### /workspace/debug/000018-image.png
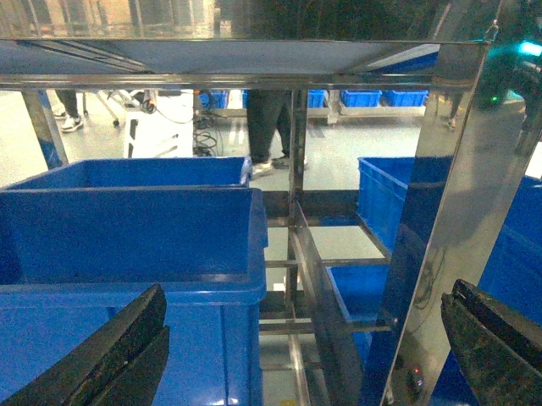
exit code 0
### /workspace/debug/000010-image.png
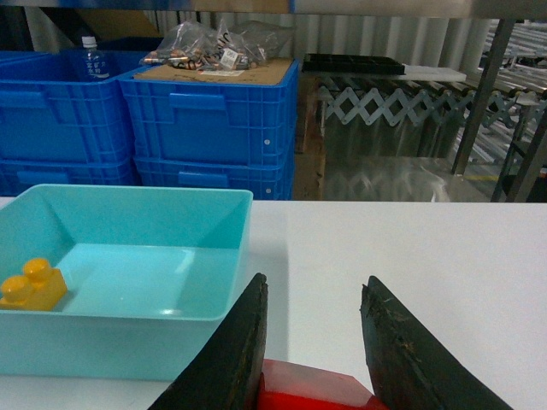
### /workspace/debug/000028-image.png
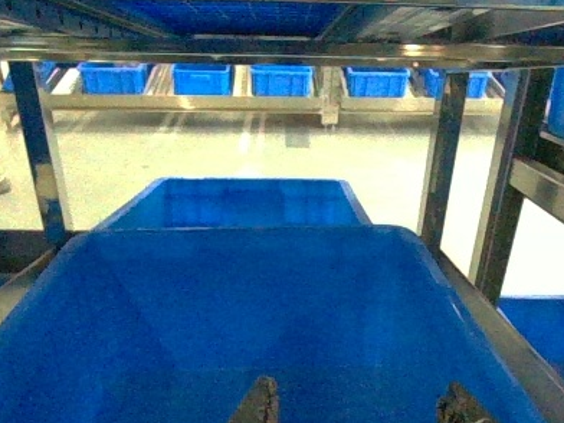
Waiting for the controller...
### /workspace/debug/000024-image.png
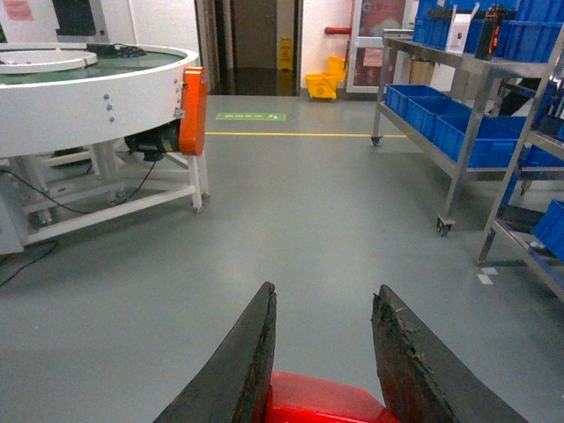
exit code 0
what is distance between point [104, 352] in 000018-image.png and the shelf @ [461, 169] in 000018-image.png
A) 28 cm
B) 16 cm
B)

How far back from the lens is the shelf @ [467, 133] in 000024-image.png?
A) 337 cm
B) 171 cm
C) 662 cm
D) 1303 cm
B)

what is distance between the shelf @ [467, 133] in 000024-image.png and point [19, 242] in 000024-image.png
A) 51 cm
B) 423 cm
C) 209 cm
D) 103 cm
C)

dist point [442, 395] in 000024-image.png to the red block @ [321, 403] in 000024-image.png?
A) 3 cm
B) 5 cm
A)

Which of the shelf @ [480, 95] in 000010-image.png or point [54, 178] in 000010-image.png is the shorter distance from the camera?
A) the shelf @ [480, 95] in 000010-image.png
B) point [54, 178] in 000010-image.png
B)

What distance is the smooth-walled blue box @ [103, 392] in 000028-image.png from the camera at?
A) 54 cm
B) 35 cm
A)

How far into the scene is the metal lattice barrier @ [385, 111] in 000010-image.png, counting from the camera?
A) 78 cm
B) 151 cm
B)

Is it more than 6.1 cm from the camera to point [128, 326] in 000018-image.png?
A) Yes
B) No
A)

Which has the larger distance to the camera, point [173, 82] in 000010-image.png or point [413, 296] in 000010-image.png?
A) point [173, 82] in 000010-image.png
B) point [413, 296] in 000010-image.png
A)

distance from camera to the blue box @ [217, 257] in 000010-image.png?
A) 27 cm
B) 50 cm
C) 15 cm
B)

